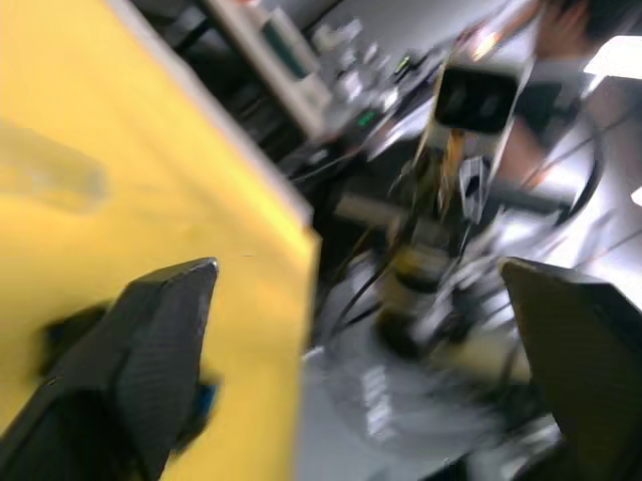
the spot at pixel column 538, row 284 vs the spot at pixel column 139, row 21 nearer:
spot at pixel column 538, row 284
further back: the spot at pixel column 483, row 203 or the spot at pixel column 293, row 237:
spot at pixel column 293, row 237
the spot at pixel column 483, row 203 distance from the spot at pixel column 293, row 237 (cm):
36.1
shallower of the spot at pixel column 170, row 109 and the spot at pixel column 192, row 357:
spot at pixel column 192, row 357
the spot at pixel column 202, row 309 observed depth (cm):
9.1
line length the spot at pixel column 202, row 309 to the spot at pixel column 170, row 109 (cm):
44.1
